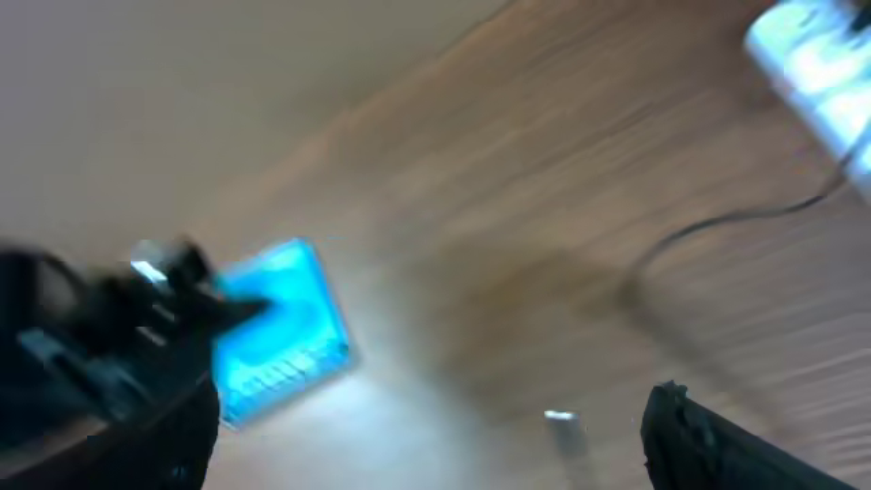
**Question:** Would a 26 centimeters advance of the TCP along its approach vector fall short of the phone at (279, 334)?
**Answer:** No.

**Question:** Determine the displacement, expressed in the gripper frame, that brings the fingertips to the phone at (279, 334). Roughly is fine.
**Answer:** Left: 8 centimeters, down: 7 centimeters and forward: 12 centimeters.

